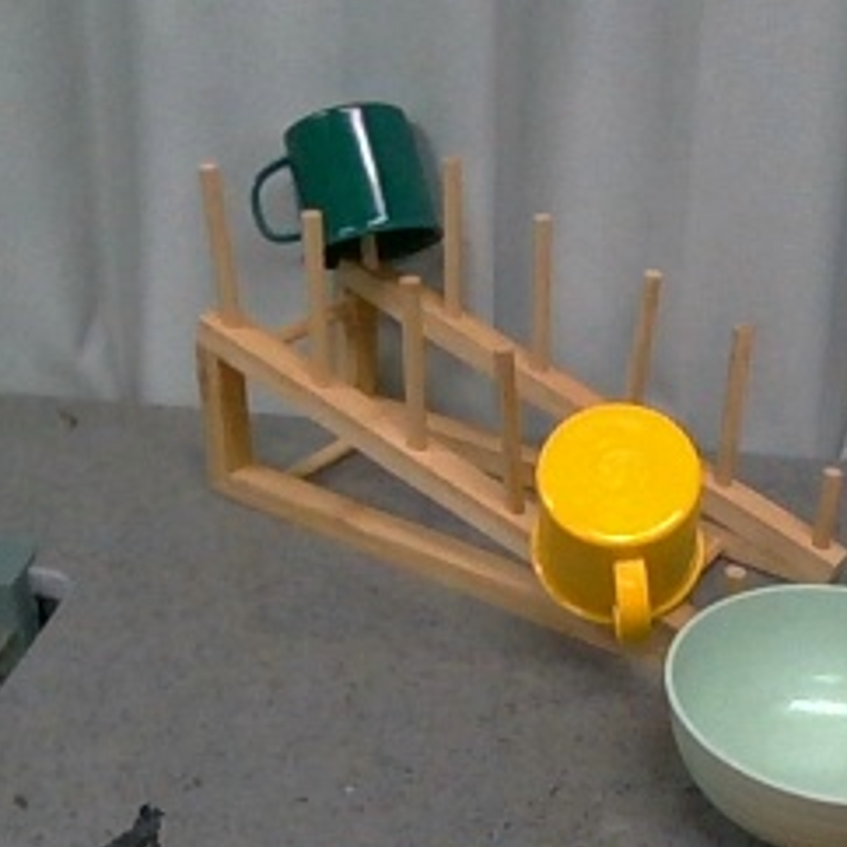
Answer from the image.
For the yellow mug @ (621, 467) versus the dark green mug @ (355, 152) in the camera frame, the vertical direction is down.
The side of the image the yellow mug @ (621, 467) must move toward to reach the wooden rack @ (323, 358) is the left.
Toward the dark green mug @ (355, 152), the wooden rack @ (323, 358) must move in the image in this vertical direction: up.
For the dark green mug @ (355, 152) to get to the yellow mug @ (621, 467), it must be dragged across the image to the right.
